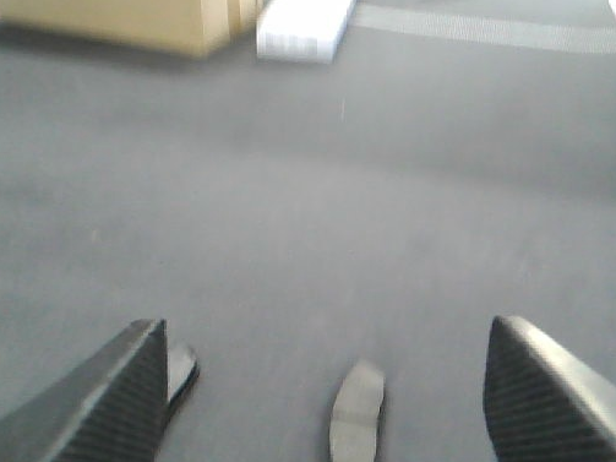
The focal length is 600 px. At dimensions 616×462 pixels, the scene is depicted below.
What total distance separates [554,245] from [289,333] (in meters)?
0.304

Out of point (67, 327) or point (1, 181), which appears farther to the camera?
point (1, 181)

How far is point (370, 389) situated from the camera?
45.2cm

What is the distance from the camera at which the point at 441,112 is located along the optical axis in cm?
91.0

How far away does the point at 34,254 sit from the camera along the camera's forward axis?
23.77 inches

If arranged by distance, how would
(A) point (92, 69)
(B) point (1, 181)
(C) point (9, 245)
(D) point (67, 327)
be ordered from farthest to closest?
1. (A) point (92, 69)
2. (B) point (1, 181)
3. (C) point (9, 245)
4. (D) point (67, 327)

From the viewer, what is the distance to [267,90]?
0.965 metres

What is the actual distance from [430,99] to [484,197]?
0.964 ft

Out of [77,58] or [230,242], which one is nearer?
[230,242]

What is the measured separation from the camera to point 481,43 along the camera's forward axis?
117.4cm

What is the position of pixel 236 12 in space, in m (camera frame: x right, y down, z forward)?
(-0.138, -0.423, 1.165)

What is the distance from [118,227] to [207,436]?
28.6 cm

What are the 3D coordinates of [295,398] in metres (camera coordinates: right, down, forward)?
(-0.009, 0.127, 0.462)

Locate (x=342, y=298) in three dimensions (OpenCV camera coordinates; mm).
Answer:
(31, 62, 557)

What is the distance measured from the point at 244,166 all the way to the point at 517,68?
23.11 inches

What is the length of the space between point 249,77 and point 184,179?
0.343m

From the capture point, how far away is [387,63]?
107.6 cm

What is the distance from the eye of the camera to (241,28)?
1.195 meters

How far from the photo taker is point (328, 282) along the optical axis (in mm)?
574

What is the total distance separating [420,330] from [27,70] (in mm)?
816

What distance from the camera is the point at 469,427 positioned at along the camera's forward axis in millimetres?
442

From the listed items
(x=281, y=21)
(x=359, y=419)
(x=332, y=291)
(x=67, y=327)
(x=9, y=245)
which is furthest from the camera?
(x=281, y=21)

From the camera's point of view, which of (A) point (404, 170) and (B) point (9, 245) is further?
(A) point (404, 170)
